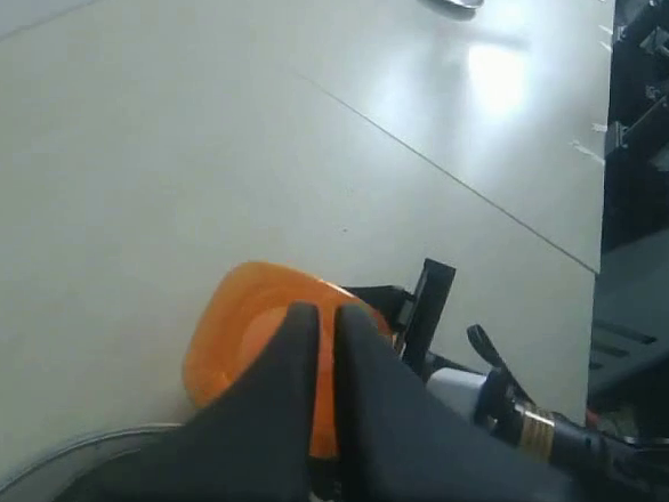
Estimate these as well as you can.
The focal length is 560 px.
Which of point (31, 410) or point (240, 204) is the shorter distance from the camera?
point (31, 410)
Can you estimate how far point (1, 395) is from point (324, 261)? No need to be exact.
~279 mm
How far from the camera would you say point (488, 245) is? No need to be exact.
~646 mm
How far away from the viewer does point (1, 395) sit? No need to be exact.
~376 mm
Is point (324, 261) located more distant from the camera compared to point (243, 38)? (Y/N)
N
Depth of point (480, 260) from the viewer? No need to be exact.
~627 mm
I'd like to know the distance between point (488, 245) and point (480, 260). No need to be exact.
~29 mm
